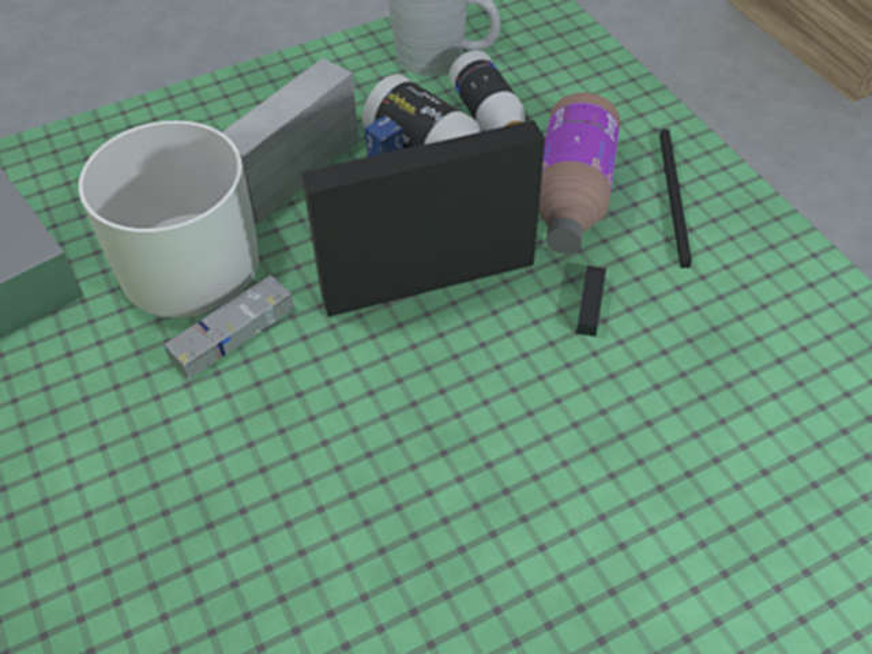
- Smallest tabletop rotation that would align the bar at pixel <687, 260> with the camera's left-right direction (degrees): 88
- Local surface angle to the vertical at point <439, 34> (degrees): 4
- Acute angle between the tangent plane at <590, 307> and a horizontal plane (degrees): 0
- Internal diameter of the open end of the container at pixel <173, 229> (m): 0.121
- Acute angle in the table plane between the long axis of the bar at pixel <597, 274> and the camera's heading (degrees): 14
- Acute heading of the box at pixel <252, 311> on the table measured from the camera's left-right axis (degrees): 43
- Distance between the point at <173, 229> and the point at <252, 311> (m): 0.097
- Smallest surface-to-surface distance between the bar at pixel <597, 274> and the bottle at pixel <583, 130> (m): 0.015
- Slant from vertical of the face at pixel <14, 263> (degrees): 90
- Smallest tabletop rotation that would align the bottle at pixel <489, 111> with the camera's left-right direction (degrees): 69
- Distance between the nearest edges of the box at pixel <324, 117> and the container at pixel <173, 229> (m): 0.007
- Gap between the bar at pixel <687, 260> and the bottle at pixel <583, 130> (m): 0.047
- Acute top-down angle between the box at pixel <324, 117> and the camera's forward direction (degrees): 39
